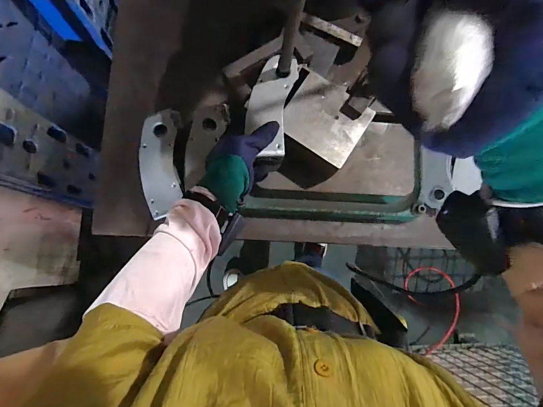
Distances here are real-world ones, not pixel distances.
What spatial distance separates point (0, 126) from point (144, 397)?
1.884 feet

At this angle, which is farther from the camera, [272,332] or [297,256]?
[297,256]

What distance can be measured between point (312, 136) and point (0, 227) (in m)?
0.83

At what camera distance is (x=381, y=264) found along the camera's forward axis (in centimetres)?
138.1

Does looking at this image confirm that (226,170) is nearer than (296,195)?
Yes

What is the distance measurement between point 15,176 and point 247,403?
642 millimetres

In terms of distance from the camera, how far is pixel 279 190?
1.926 ft

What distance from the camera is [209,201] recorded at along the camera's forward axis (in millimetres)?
425

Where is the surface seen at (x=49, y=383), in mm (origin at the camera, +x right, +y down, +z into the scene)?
(-168, 137, 242)

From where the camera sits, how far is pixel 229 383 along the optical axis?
22.0 cm

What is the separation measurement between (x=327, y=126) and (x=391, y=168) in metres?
0.17

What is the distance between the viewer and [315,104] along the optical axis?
0.51 meters

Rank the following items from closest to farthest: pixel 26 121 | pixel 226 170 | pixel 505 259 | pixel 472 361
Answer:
pixel 505 259 < pixel 226 170 < pixel 26 121 < pixel 472 361

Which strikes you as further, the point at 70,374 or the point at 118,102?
the point at 118,102

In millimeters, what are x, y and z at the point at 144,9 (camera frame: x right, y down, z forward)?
(-268, -409, 675)

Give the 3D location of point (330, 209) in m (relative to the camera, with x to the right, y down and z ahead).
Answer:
(0.113, 0.012, 0.610)

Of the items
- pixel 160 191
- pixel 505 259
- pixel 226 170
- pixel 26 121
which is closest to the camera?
pixel 505 259

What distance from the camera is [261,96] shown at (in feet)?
1.65

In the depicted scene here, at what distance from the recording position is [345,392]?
218 mm

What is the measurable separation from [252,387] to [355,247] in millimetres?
1219

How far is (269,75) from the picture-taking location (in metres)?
0.51

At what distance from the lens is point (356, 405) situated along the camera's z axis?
210mm

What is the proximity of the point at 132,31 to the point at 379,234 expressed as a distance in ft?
2.16
